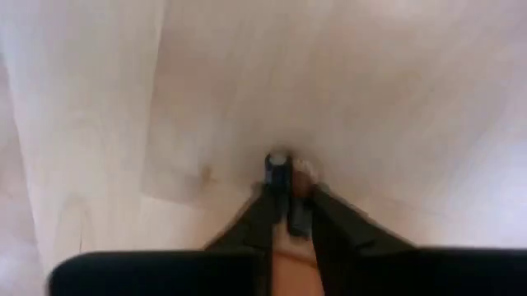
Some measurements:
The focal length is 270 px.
To have my jaws aim straight at the small dark battery at column 278, row 169, which way in my camera view: up or down?
Options: down | up
up
I want to know how far the small dark battery at column 278, row 169 is from the camera.
Options: 5.0cm | 18.9cm | 2.6cm | 9.7cm
9.7cm
Sideways move to line up with the small dark battery at column 278, row 169, please.
left 0.5cm
